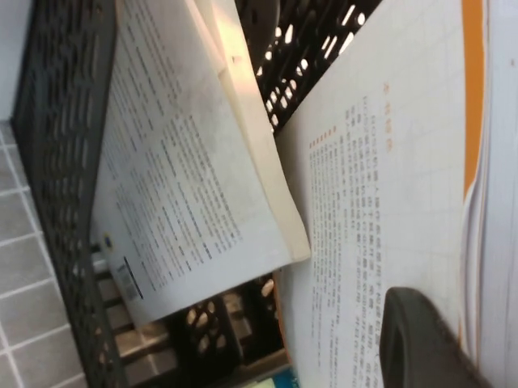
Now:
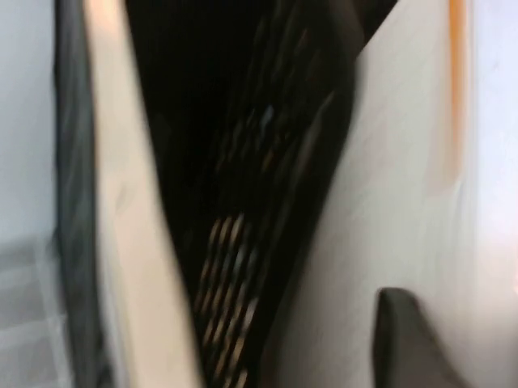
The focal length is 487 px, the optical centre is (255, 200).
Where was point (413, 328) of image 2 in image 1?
on the gripper
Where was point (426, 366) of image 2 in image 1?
on the gripper
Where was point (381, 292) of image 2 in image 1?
on the gripper
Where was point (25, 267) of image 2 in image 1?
out of view
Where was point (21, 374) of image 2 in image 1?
out of view
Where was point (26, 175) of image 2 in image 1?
out of view
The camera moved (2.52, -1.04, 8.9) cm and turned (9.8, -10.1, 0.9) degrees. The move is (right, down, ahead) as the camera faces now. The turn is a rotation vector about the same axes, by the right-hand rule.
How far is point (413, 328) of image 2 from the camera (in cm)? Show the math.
Match in image 1: it moves with the camera, so can't triangulate
Estimated depth: about 8.9 cm
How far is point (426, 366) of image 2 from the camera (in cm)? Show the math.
Match in image 1: it moves with the camera, so can't triangulate
Estimated depth: about 7.7 cm
